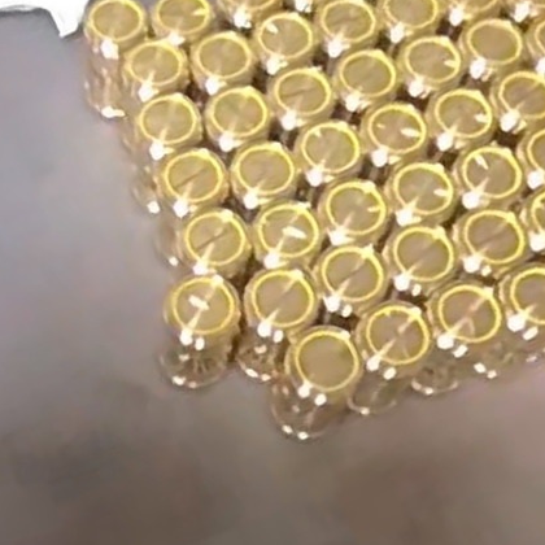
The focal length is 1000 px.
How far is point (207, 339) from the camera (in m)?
0.430
